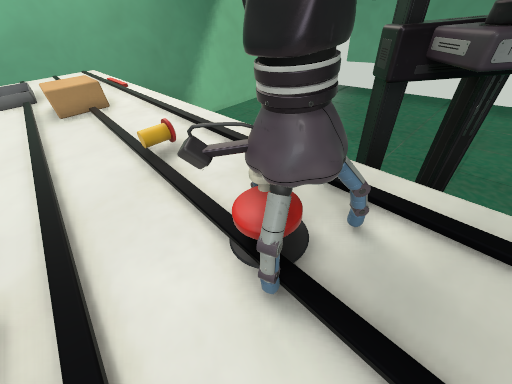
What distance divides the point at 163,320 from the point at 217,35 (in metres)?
3.532

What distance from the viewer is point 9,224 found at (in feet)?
1.102

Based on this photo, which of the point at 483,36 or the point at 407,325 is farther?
the point at 483,36

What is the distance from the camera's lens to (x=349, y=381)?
0.538 ft

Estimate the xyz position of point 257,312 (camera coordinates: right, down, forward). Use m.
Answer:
(0.001, 0.113, 0.207)

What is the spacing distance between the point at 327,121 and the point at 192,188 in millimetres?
247

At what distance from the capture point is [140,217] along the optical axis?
1.066 feet

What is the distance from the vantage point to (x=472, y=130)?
92.5 centimetres

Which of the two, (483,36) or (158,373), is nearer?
(158,373)

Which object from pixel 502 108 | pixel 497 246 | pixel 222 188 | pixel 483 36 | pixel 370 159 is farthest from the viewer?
pixel 502 108

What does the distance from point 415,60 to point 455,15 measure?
5.312 metres

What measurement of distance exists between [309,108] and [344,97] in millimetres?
3813

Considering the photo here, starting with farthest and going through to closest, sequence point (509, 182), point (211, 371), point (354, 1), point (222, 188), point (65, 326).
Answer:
point (509, 182) → point (222, 188) → point (65, 326) → point (211, 371) → point (354, 1)

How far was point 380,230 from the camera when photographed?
0.271 m

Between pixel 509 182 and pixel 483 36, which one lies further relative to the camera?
pixel 509 182

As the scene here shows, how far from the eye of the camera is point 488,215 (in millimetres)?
277

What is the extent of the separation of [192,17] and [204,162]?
329.6cm

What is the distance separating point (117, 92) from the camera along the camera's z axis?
1.006 meters

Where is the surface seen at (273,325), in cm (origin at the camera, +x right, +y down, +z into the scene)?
(1.6, 12.0, 19.8)

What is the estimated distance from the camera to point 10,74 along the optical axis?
1.899 m

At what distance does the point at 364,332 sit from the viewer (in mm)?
176

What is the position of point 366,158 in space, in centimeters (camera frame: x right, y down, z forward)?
(51.8, -15.7, 103.3)

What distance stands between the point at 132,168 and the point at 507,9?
3.136 feet
